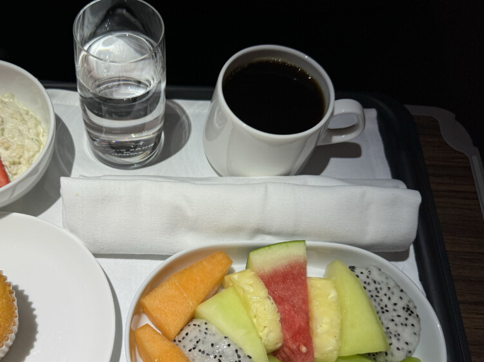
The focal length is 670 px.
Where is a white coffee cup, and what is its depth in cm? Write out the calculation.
Pixel: (272, 147)
Edge pixels: (203, 146), (357, 101)
Apparent size = sqrt((357 - 203)^2 + (146 - 101)^2) = 160 px
Real size ≈ 10.9 cm
Depth = focal length * real size / apparent size = 670 * 10.9 / 160 = 45.6 cm
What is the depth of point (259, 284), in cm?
42.8
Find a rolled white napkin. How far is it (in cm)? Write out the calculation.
Pixel: (237, 212)
Edge pixels: (63, 212), (416, 212)
Apparent size = 416 - 63 = 353 px
Real size ≈ 23.8 cm
Depth = focal length * real size / apparent size = 670 * 23.8 / 353 = 45.2 cm
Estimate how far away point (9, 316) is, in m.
0.42
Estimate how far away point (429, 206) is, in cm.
50.5
